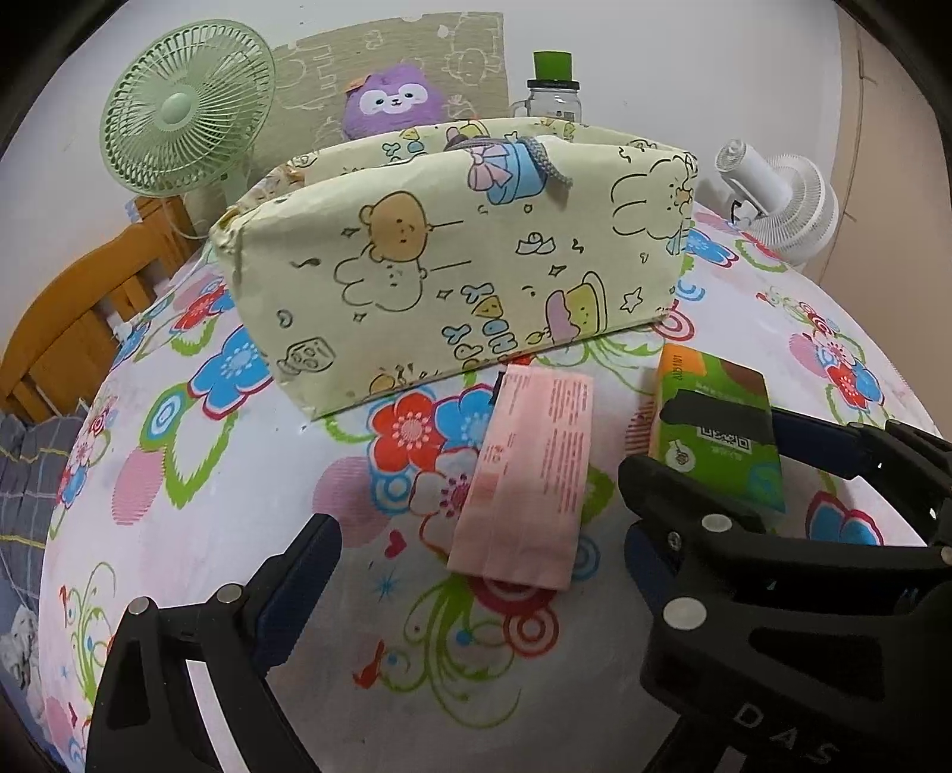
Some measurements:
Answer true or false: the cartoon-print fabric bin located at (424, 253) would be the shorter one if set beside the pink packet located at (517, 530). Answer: false
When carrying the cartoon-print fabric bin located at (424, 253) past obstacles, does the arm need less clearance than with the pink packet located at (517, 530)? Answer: no
